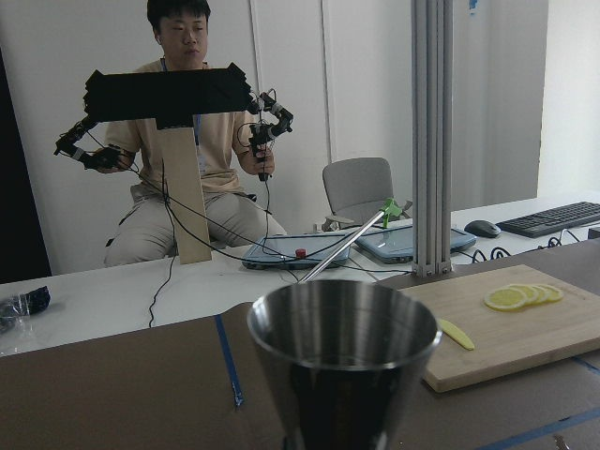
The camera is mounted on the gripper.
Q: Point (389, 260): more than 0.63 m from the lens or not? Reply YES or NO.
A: YES
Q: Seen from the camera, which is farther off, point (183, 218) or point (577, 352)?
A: point (183, 218)
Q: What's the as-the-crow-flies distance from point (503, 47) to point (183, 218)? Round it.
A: ~2.2 m
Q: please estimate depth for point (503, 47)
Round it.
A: ~2.5 m
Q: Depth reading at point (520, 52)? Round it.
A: ~2.4 m
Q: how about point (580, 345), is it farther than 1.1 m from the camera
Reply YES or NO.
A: NO
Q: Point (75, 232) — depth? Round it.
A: ~2.4 m
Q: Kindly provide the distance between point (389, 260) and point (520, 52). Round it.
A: ~1.9 m
